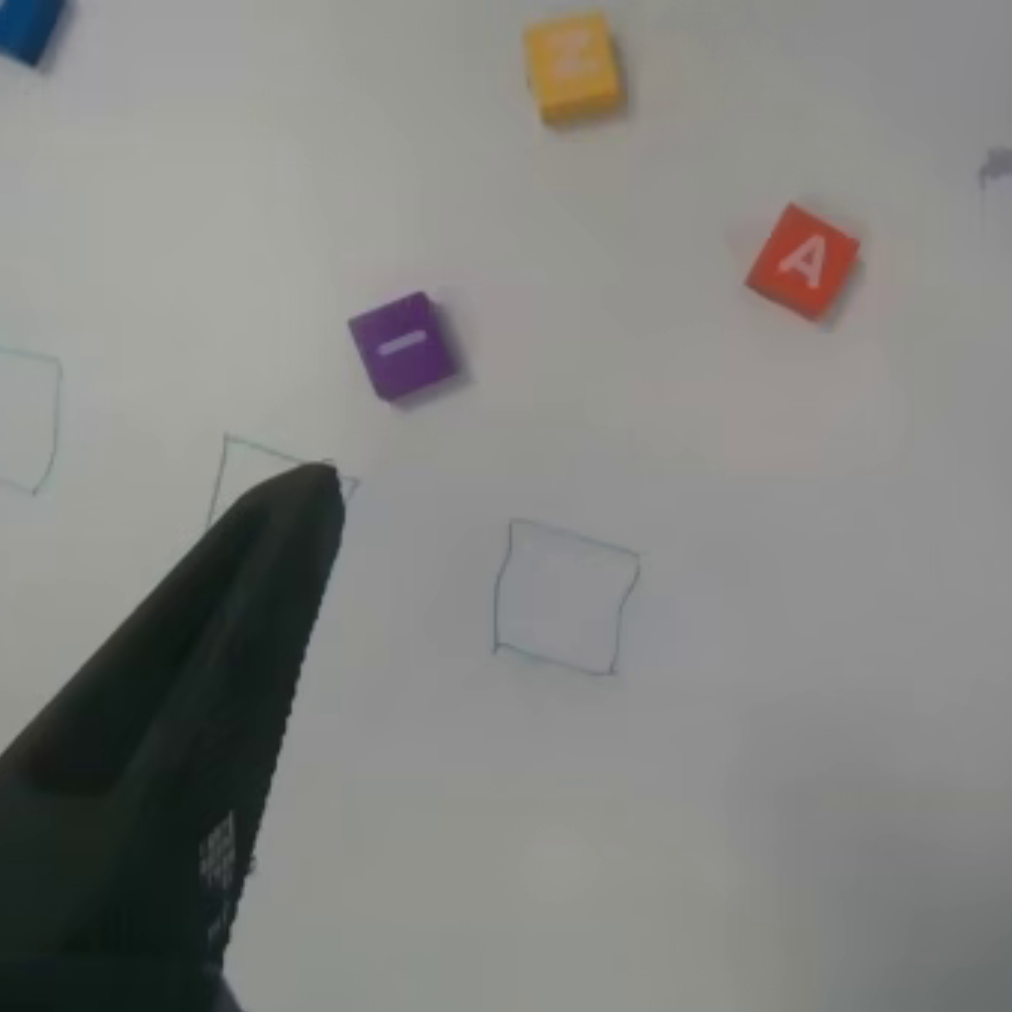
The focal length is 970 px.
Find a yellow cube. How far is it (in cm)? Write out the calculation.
Location: (564, 43)
Endpoints: (531, 77), (613, 58)
Size in the image = sqrt((613 - 531)^2 + (77 - 58)^2) = 84 px
Physical size: about 3.0 cm
Distance = focal length * physical size / size in the image = 970 * 3.0 / 84 = 34.6 cm
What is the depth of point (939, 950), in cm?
36.5
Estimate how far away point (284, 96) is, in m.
0.358
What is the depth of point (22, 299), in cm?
35.8
